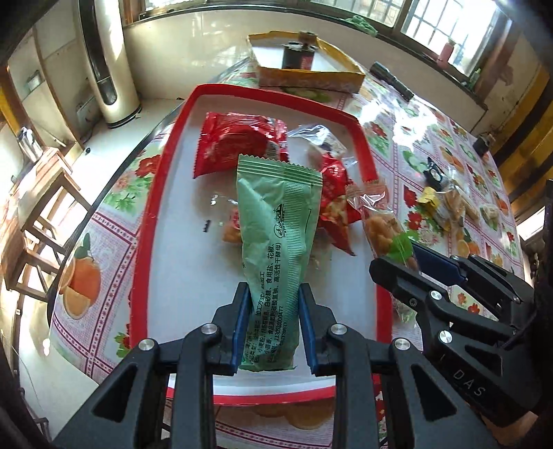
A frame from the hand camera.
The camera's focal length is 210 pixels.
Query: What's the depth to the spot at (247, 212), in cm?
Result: Approximately 10.6 cm
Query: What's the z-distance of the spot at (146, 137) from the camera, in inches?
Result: Approximately 10.2 in
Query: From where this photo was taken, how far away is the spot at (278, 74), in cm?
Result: Approximately 25.4 cm
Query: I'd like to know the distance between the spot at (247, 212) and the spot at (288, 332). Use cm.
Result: Approximately 6.9 cm
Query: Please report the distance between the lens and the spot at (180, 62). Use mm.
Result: Approximately 1125 mm
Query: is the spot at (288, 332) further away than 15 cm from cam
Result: Nope
